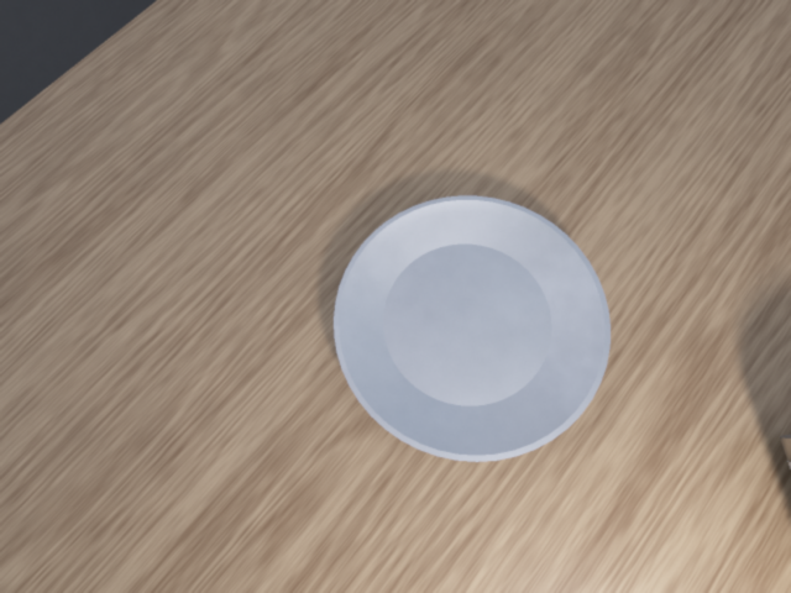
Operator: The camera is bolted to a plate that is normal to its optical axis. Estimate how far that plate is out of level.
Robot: 18°.
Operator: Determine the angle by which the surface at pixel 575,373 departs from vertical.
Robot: 65°.
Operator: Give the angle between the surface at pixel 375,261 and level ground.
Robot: 26°.
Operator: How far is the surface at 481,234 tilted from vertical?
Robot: 67°.
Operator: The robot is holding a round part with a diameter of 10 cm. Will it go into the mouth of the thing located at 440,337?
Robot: Yes.
